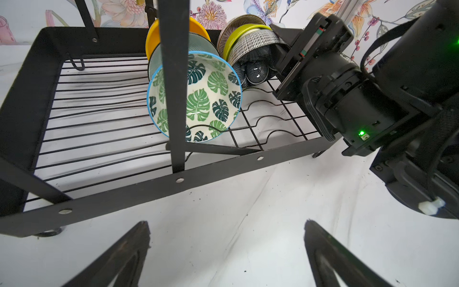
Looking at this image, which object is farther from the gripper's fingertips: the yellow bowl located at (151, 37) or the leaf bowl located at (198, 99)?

The yellow bowl.

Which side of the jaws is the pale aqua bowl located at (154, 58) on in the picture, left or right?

Left.

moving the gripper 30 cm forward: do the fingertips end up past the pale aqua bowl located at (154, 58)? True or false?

True.

